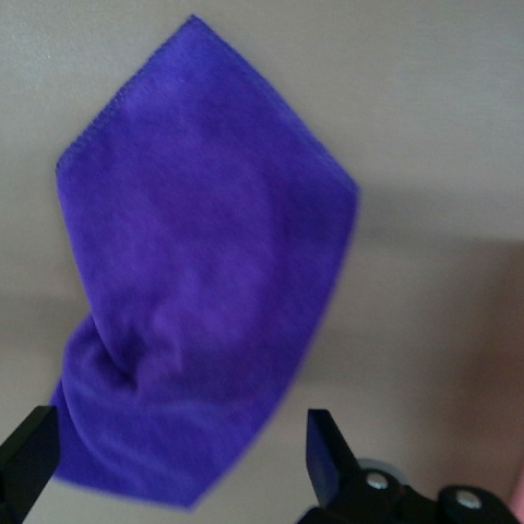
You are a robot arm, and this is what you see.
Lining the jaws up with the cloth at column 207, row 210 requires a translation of 8 millimeters to the right and 80 millimeters up.
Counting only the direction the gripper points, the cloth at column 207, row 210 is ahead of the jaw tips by 64 millimeters.
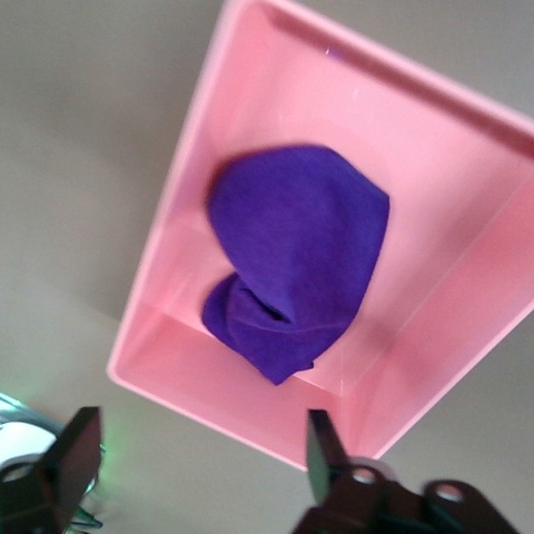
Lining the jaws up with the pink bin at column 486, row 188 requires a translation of 207 millimeters to the right and 102 millimeters up.
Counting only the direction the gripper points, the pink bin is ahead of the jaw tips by 179 millimeters.
